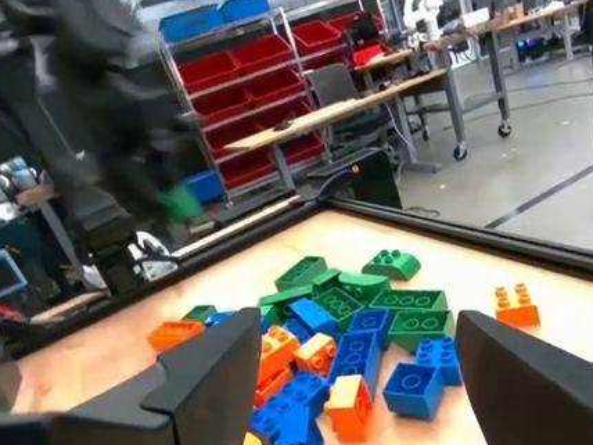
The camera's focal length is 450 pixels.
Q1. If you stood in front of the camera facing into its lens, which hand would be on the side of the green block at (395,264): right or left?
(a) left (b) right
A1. a

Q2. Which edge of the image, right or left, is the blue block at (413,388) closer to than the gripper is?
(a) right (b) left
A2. a

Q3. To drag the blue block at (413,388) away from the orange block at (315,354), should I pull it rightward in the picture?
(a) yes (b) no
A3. a

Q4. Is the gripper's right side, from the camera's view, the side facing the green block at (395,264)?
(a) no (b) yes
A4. b

